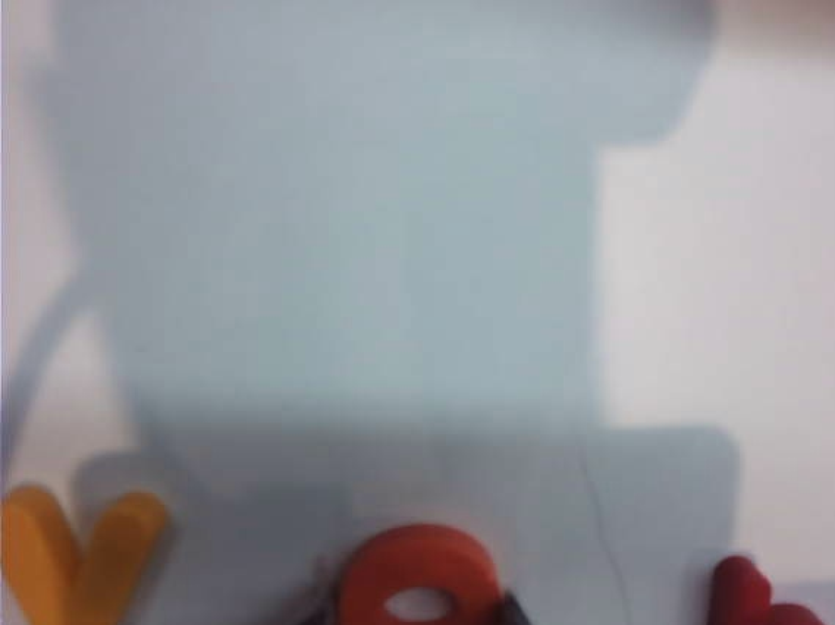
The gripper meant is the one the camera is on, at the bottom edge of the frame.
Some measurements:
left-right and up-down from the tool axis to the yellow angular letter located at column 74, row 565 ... 2 inches left; 0 inches up.
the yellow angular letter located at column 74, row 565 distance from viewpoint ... 4 inches.
